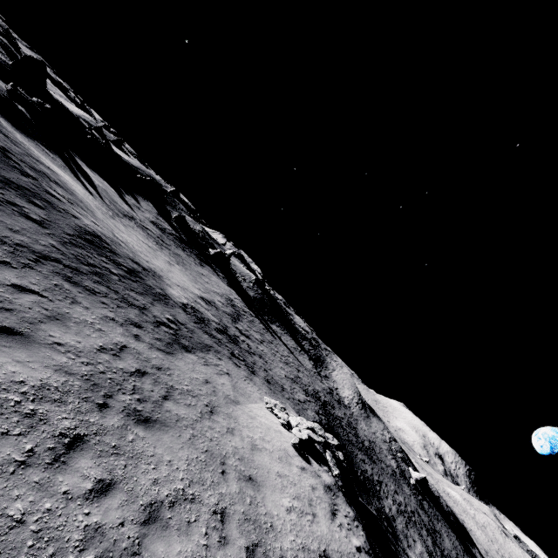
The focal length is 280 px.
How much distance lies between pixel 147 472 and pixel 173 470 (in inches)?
31.8

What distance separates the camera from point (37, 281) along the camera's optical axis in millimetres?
8594

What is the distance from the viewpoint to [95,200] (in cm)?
2530

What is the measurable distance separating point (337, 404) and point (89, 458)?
171 ft

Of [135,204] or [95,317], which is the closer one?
[95,317]

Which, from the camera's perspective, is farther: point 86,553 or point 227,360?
point 227,360

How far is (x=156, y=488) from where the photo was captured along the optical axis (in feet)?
20.6

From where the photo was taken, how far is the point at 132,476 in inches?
239

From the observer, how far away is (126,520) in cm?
525

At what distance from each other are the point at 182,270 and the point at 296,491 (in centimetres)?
2742

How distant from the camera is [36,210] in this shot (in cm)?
1156

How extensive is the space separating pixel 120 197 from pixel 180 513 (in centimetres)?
4104

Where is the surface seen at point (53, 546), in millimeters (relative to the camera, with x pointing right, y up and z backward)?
(-3323, -3940, -4113)

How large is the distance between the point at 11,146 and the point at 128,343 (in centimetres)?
1283

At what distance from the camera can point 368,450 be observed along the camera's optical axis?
44.3m

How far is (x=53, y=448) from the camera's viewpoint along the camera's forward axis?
17.0 ft

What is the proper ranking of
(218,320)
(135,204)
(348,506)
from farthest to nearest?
(135,204) > (218,320) > (348,506)

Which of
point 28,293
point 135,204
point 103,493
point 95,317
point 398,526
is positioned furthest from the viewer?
point 135,204

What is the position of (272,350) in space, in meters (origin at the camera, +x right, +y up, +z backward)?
(-0.95, -10.41, -40.38)

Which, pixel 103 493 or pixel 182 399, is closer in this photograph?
pixel 103 493

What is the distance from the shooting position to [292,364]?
45.0 metres

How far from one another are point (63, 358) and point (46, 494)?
3414 mm

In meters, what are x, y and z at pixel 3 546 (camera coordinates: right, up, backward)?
(-3.66, -3.54, -3.70)
